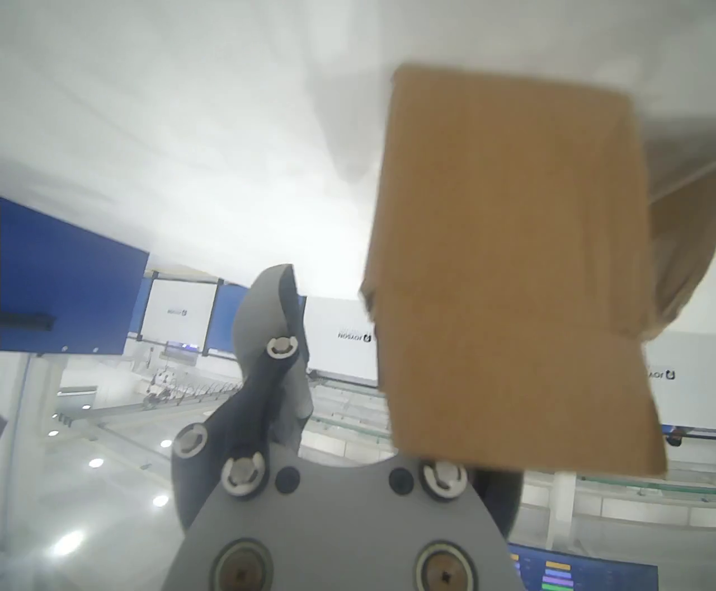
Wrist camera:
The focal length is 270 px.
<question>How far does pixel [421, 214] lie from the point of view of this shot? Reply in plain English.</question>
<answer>About 8.0 centimetres.</answer>
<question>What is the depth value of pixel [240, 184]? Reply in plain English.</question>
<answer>18.2 centimetres from the camera.</answer>
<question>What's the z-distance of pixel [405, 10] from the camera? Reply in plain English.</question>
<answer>Around 7.0 centimetres.</answer>
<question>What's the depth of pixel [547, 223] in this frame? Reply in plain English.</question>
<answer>Close to 7.7 centimetres.</answer>
